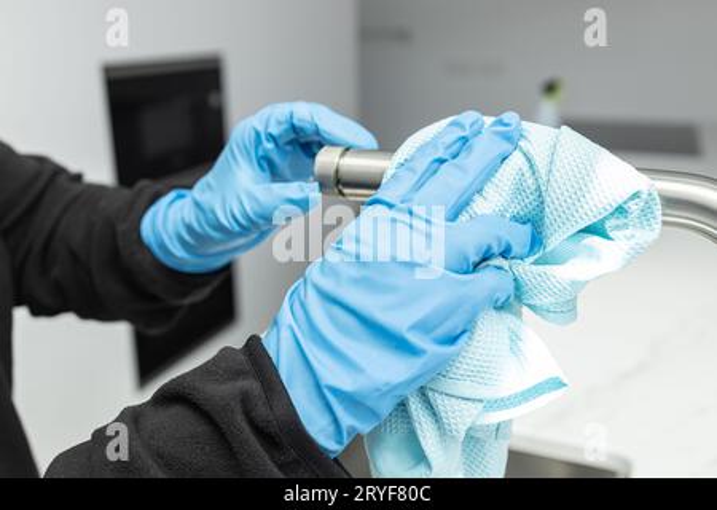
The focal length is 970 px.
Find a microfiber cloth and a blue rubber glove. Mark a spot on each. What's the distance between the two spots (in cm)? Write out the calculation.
Microfiber cloth: pixel (548, 286), depth ~ 60.5 cm
Blue rubber glove: pixel (399, 290), depth ~ 60.2 cm
Difference across the image ~ 9.3 cm
Depth difference = 60.5 - 60.2 = 0.3 cm
Straight-line distance = sqrt(difference across the image**2 + depth difference**2) = sqrt(9.3**2 + 0.3**2) = 9.3 cm
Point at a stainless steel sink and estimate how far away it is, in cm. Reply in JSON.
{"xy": [526, 462], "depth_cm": 103.8}
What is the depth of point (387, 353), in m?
0.606
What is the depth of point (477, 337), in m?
0.615
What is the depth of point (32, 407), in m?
1.081
